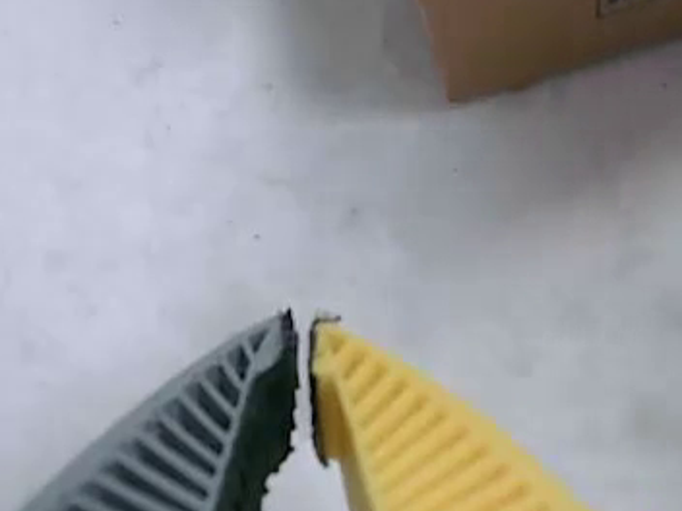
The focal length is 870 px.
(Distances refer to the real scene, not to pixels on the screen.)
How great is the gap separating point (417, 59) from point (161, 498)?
7.01 inches

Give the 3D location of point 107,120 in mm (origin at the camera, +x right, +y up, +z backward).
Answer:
(-72, 41, -268)

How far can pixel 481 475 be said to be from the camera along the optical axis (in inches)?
3.83

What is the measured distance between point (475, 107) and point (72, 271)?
0.123 meters

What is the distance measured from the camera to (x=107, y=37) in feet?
0.917

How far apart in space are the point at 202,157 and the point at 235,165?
0.011m

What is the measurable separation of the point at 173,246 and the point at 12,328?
0.051 meters

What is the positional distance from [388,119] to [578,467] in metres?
0.106

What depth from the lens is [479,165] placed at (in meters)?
0.234

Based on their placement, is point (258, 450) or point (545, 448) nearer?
point (258, 450)

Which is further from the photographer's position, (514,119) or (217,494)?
(514,119)

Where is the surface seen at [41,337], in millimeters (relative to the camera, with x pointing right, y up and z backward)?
(-83, -23, -247)

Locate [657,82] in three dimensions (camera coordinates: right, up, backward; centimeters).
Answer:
(8.4, 4.6, -22.9)

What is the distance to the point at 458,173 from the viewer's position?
23.4cm

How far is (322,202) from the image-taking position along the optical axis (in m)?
0.243

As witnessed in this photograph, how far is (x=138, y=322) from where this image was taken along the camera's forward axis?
24.3 centimetres

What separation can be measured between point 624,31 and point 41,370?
7.05 inches

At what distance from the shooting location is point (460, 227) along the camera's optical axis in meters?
0.229

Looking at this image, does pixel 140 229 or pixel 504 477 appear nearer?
pixel 504 477

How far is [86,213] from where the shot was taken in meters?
0.257

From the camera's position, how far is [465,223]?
22.9cm
